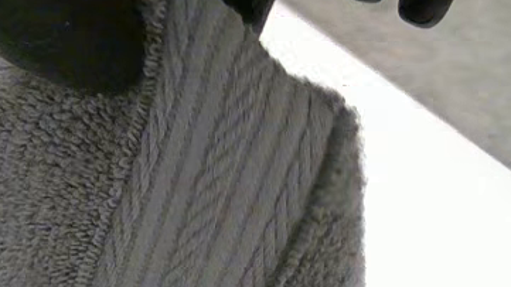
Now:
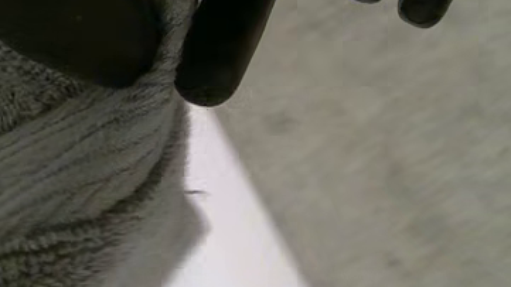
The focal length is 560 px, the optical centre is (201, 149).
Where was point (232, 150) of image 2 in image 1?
[345, 48]
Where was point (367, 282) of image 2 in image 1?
out of view
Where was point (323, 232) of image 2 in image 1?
[474, 84]
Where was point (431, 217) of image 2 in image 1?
out of view
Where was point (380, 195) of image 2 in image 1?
out of view
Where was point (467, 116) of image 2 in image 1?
out of view
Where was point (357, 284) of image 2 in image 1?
out of view
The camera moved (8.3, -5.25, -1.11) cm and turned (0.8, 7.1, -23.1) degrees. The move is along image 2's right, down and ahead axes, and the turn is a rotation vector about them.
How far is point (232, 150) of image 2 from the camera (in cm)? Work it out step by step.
Same point in image 1: (345, 48)
Lens distortion: small
Without the rotation = (345, 48) rotated by (-0.8, -7.1, 23.1) degrees = (300, 108)
Disparity in x = 300 - 232 = 68 px
Pixels from centre = 300 - 201 = 99 px
Depth = (focal length * move right - pixels from centre * move ahead) / disparity = (560 * 8.3 - 99 * (-1.11)) / 68 = (4648 - (-109.89)) / 68 = 4757.89 / 68 = 70.0 cm
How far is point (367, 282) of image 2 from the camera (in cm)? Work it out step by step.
Same point in image 1: out of view, so can't triangulate
Depth by eye ≈ 63.6 cm
